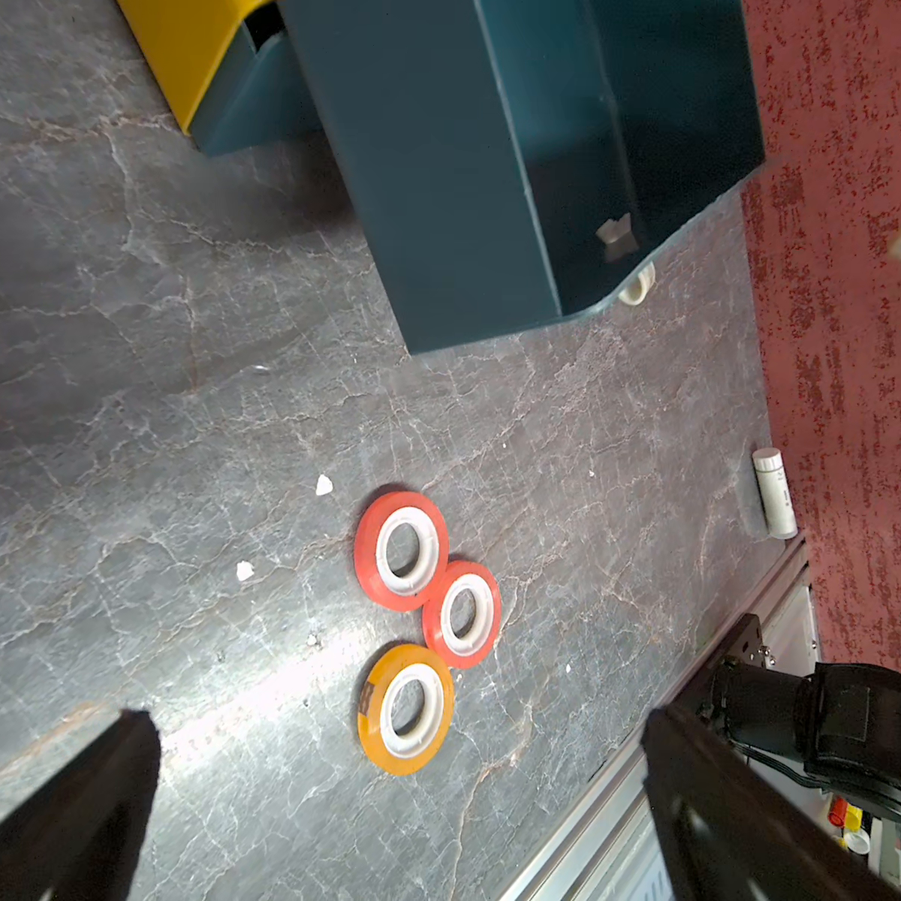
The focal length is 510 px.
I'm trying to aim at the roll at (399, 752) — tell me the sideways and up/down shift. Answer in inches.
left 0.0 and down 5.6

gripper pushed 6 in where it points... still short of the roll at (399, 752)? Reply YES or NO.
NO.

